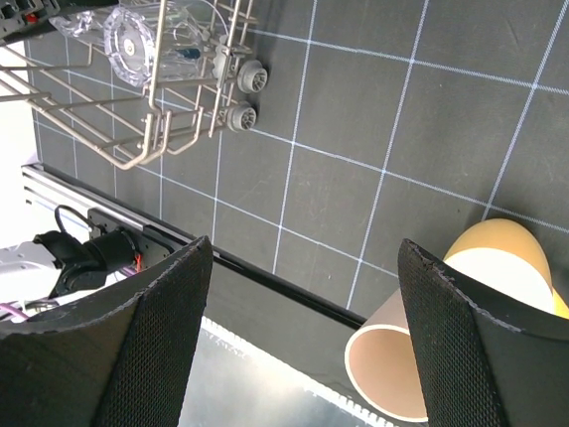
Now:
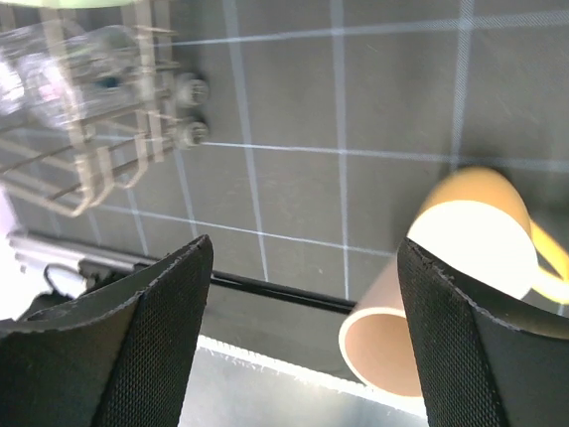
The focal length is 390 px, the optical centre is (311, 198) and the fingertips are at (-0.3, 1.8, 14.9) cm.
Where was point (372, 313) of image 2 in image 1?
[379, 329]
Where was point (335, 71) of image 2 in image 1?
[397, 95]
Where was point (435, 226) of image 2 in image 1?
[466, 266]
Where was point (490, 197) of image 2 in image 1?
[520, 251]
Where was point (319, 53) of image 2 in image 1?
[386, 75]
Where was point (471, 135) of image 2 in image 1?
[511, 189]
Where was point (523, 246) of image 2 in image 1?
[543, 299]
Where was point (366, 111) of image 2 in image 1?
[417, 140]
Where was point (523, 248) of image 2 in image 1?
[543, 300]
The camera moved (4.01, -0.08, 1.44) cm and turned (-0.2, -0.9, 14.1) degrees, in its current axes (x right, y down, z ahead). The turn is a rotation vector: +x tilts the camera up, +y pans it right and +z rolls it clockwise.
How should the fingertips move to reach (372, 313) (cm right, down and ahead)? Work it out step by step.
Match in image 1: (379, 329)
Lens distortion: small
Without the rotation = (379, 329) rotated by (0.2, 0.9, -14.1) degrees = (415, 307)
Shift in x = 415 − 372 = 43 px
Pixels from centre = 415 − 311 = 104 px
Depth = (focal length × move right − pixels from centre × move ahead) / shift = (390 × 4.01 − 104 × 1.44) / 43 = (1563.9 − 149.76) / 43 = 1414.14 / 43 = 32.9 cm
Right of the camera = (x − centre x) × depth / focal length = (372 − 311) × 32.9 / 390 = 5.1 cm
Down from the camera = (y − centre y) × depth / focal length = (313 − 198) × 32.9 / 390 = 9.7 cm
From the fingertips = (right, down, depth) − fingertips = (5.1, 9.7, 32.9) − (-0.3, 1.8, 14.9) = (5.4, 7.9, 18.0) cm
Is that point where the fingertips would close? no
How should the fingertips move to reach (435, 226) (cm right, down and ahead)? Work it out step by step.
Match in image 1: (466, 266)
Lens distortion: small
Without the rotation = (466, 266) rotated by (0.2, 0.9, -14.1) degrees = (485, 224)
Shift in x = 485 − 435 = 50 px
Pixels from centre = 485 − 311 = 174 px
Depth = (focal length × move right − pixels from centre × move ahead) / shift = (390 × 4.01 − 174 × 1.44) / 50 = (1563.9 − 250.56) / 50 = 1313.34 / 50 = 26.3 cm
Right of the camera = (x − centre x) × depth / focal length = (435 − 311) × 26.3 / 390 = 8.4 cm
Down from the camera = (y − centre y) × depth / focal length = (226 − 198) × 26.3 / 390 = 1.9 cm
From the fingertips = (right, down, depth) − fingertips = (8.4, 1.9, 26.3) − (-0.3, 1.8, 14.9) = (8.7, 0.1, 11.4) cm
Is that point where the fingertips would close? no
